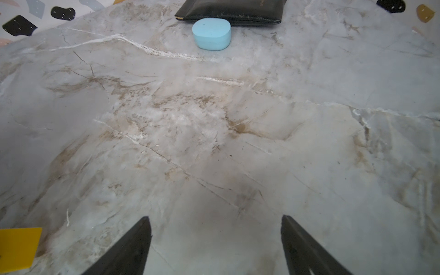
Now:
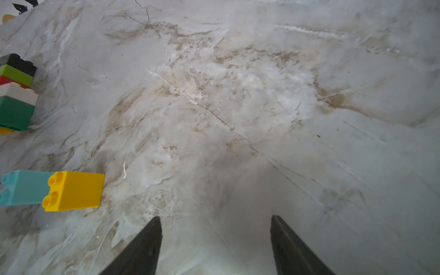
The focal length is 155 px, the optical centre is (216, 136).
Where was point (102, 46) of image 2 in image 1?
[44, 99]
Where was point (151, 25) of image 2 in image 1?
[95, 78]
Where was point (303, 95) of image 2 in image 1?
[219, 127]
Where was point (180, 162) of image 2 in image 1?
[124, 198]
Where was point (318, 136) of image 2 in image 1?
[231, 155]
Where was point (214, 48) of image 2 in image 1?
[152, 96]
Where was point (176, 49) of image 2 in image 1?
[119, 98]
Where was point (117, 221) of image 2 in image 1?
[59, 273]
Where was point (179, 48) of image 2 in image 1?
[122, 97]
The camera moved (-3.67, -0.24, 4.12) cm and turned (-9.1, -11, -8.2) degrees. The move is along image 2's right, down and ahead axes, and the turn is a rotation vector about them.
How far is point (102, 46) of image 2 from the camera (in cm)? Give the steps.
In image 1: (44, 99)
Lens distortion: small, but non-square pixels can throw off triangulation
Estimated depth ≈ 24.3 cm
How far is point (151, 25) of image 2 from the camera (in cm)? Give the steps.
In image 1: (95, 78)
Lens distortion: small, but non-square pixels can throw off triangulation
Estimated depth ≈ 22.6 cm
